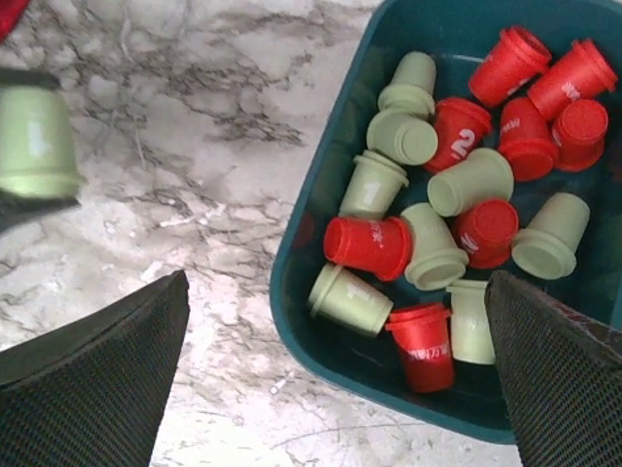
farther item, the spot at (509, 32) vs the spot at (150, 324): spot at (509, 32)
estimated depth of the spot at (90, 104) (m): 0.402
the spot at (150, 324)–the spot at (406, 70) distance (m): 0.256
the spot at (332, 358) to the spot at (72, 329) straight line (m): 0.185
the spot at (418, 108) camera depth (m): 0.313
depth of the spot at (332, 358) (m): 0.274
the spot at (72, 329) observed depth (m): 0.105
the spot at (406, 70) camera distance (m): 0.323
